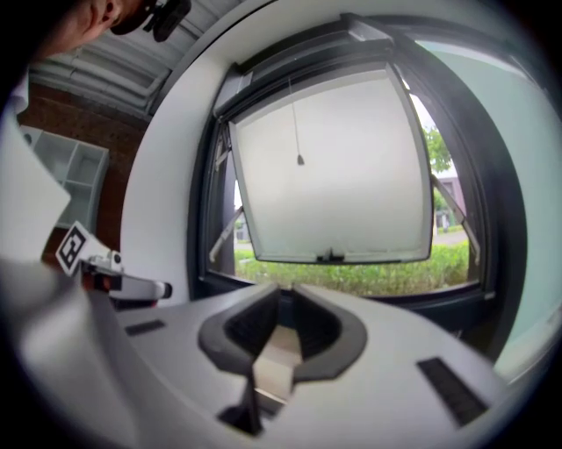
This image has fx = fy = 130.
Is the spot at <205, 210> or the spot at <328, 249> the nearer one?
The spot at <205, 210>.
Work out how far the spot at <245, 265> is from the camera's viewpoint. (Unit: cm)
I'd estimate 211.6 cm.
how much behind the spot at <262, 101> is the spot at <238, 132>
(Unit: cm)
Depth difference is 14.8 cm.
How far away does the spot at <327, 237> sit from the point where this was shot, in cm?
That's 54.5 cm.
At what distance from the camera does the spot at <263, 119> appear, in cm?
The spot at <263, 119> sits about 54.4 cm away.
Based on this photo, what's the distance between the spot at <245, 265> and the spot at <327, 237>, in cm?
Looks like 190.6 cm.
